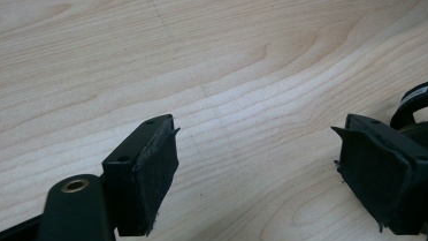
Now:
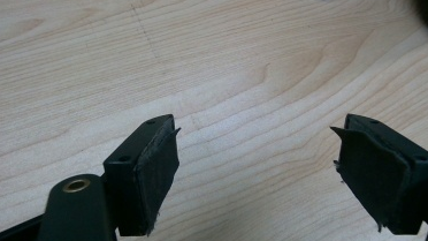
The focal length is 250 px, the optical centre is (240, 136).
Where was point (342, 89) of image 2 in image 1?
[333, 65]
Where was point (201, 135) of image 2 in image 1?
[210, 101]
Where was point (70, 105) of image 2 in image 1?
[97, 75]
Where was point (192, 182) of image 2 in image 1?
[203, 139]
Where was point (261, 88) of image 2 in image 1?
[262, 63]
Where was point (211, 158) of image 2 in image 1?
[218, 120]
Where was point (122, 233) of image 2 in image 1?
on the gripper
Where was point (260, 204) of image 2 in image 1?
[261, 157]
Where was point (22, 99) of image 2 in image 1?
[57, 70]
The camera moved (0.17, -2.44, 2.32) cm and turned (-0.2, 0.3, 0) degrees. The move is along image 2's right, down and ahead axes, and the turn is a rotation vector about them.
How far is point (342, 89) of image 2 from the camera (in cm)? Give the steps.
Match in image 1: (333, 65)
Lens distortion: small
Corrected for the turn = (333, 65) rotated by (0.2, -0.3, 0) degrees = (332, 64)
Parallax in y = 64 − 89 = -25 px
Pixels from centre = 64 − 136 = -72 px
Depth = (focal length × move down − pixels from centre × move ahead) / parallax = (250 × (-2.44) − (-72) × 2.32) / (-25) = (-610 − (-167.04)) / (-25) = -442.96 / (-25) = 17.7 cm
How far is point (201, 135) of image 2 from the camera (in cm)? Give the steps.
Match in image 1: (210, 101)
Lens distortion: small
Corrected for the turn = (210, 101) rotated by (0.2, -0.3, 0) degrees = (209, 100)
Parallax in y = 100 − 135 = -35 px
Pixels from centre = 100 − 136 = -36 px
Depth = (focal length × move down − pixels from centre × move ahead) / parallax = (250 × (-2.44) − (-36) × 2.32) / (-35) = (-610 − (-83.52)) / (-35) = -526.48 / (-35) = 15.0 cm
